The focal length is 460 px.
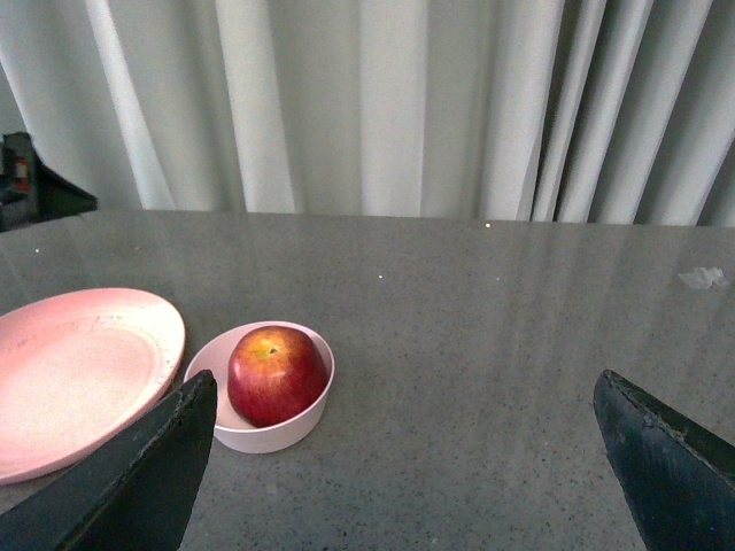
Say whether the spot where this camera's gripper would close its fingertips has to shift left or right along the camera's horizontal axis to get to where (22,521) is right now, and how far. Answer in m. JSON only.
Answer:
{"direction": "left", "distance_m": 0.053}

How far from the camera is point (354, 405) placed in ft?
1.304

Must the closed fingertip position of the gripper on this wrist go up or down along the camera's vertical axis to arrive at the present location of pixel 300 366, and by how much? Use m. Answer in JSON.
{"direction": "down", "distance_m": 0.043}

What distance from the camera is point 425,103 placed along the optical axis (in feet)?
1.991

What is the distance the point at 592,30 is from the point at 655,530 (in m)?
0.596

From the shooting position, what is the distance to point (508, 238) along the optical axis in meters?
0.660

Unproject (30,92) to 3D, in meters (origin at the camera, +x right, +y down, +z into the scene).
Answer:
(-0.481, -0.269, 0.645)

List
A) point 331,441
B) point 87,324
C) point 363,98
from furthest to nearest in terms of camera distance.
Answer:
point 363,98, point 87,324, point 331,441

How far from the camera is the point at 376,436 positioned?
0.372 meters

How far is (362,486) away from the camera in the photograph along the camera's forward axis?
33.6 cm

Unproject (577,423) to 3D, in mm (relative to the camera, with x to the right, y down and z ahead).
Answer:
(176, 120, 382)

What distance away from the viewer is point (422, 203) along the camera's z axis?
696 mm

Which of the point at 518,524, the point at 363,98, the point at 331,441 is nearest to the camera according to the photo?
the point at 518,524

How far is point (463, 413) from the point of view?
1.283 feet

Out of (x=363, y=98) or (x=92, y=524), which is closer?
(x=92, y=524)

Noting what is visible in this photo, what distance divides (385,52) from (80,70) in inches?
17.45

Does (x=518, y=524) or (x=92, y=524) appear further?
(x=518, y=524)

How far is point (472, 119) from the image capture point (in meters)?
0.635

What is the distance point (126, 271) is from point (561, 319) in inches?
20.89

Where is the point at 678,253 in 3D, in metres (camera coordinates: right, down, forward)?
(0.425, -0.038, 0.621)

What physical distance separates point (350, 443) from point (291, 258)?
30.3cm

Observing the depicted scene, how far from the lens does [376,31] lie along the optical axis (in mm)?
568

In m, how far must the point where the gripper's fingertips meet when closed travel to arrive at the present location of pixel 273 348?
0.264

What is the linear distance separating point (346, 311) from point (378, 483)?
8.28 inches

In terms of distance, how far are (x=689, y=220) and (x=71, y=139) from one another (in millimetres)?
946

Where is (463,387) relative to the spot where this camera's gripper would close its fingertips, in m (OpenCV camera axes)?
(0.079, 0.074, 0.316)

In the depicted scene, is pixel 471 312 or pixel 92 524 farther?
pixel 471 312
